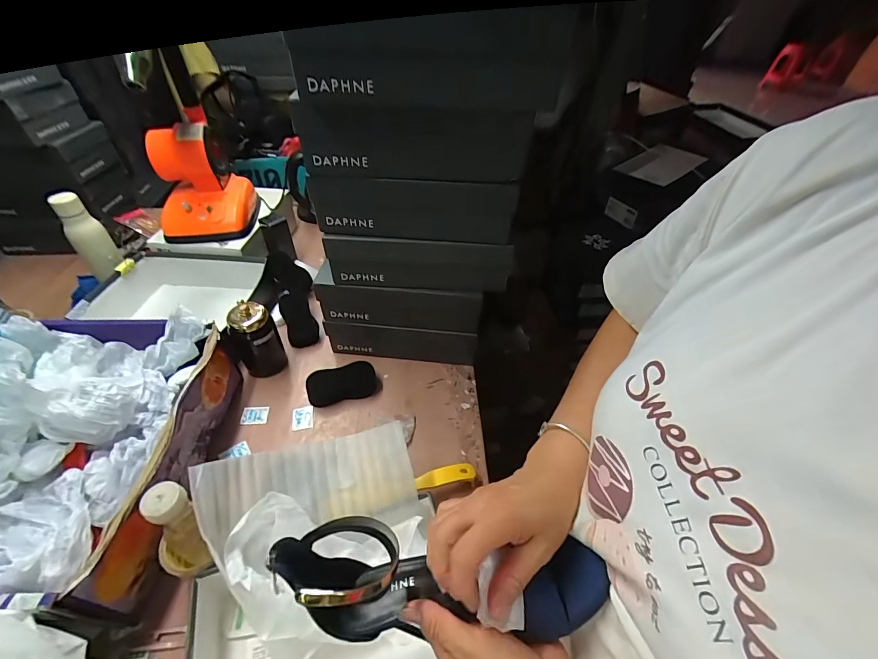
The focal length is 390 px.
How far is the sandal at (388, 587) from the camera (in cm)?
30.3
